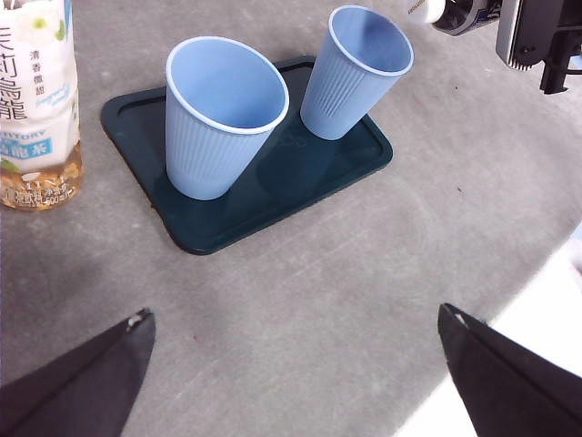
Query: Is the gripper lined up with the dark tray seen at x=297, y=168 to within 10 mm?
Result: No
Query: What is the current distance between the fingertips and the bottle seen at x=41, y=172? A rough figure will do.
Result: 226 mm
Query: Measured only along the gripper's pointing direction, how far away from the fingertips is the dark tray seen at x=297, y=168? A rough figure will do.
Result: 294 mm
